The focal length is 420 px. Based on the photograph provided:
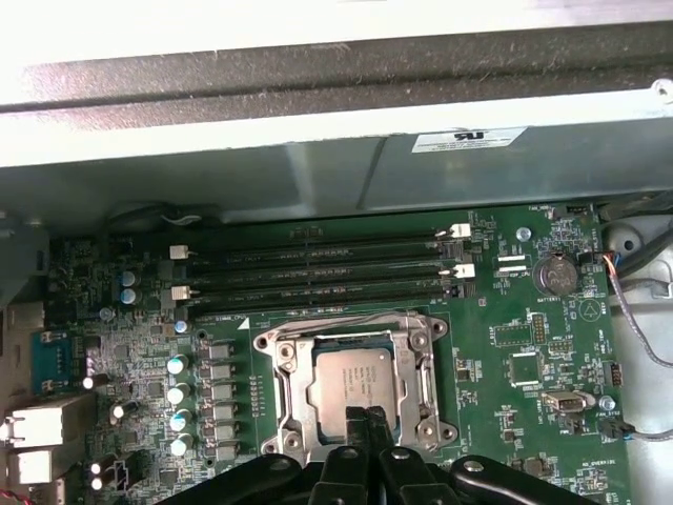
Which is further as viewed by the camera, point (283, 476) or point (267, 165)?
point (267, 165)

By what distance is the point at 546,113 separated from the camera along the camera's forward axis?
79mm

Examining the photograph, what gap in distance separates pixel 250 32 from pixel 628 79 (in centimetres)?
7.4

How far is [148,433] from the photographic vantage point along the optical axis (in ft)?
0.711

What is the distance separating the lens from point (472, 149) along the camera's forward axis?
132 mm

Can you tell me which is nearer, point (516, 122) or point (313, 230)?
point (516, 122)

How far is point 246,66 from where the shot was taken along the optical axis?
3.00 inches

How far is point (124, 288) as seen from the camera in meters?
0.221

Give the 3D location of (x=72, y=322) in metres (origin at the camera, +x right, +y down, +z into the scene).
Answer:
(-0.140, 0.034, 0.217)

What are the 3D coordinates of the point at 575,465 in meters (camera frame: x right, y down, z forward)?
(0.128, 0.111, 0.220)

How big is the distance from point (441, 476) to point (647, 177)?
177mm

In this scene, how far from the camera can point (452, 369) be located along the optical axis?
0.728ft

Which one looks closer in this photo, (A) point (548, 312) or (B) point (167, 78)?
(B) point (167, 78)

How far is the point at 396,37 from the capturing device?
0.077m

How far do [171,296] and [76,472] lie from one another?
0.100 m

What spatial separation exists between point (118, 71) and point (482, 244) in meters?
0.195

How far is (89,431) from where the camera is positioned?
8.53 inches
